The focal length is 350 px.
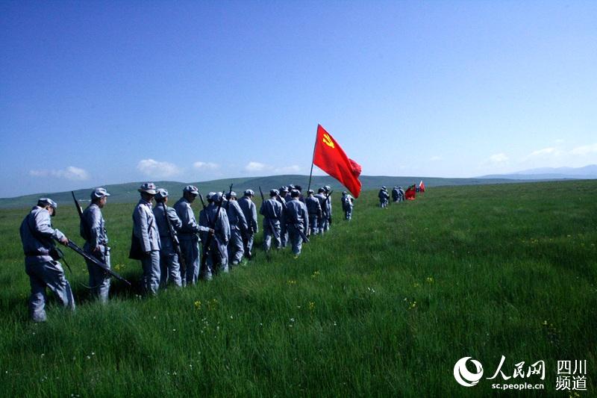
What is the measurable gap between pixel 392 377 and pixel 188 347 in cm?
236

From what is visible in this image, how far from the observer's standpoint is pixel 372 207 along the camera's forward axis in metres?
32.7

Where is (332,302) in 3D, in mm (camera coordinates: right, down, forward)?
(536, 1639, 5492)

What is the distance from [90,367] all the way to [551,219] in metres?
17.5

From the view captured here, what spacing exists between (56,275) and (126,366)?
3.01m

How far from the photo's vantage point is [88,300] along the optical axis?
6.70 metres

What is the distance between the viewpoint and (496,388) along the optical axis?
3.17 m

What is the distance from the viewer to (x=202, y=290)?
6.46m

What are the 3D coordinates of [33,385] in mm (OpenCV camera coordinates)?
(-2596, 1831, 3412)

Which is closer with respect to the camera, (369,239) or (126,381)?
(126,381)

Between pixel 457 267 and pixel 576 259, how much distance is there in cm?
258

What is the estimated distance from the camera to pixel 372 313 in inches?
189

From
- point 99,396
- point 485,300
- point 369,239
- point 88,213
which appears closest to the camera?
point 99,396

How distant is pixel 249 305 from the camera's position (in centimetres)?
556

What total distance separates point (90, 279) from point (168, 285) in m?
1.49

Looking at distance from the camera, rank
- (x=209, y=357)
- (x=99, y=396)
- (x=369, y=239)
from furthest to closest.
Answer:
(x=369, y=239), (x=209, y=357), (x=99, y=396)

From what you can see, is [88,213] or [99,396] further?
[88,213]

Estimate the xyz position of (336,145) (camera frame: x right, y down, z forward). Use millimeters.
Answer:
(1208, -1723, 11148)

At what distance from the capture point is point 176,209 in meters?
8.05

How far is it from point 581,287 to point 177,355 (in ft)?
19.6

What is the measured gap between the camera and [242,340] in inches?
169

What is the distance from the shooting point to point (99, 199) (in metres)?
6.74
